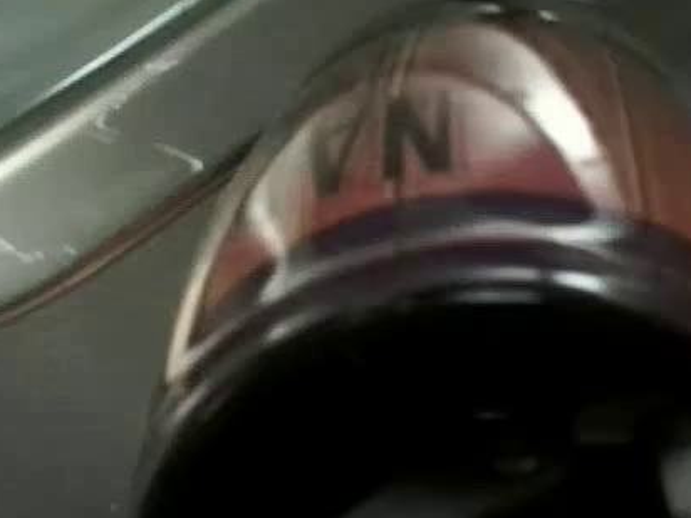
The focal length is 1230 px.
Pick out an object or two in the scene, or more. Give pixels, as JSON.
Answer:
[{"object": "mug", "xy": [493, 150]}]

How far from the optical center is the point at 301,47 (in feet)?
0.77

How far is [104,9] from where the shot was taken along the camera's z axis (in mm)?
342

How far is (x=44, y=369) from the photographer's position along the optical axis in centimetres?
35.3

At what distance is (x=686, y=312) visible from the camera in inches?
4.99

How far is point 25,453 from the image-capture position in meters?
0.37
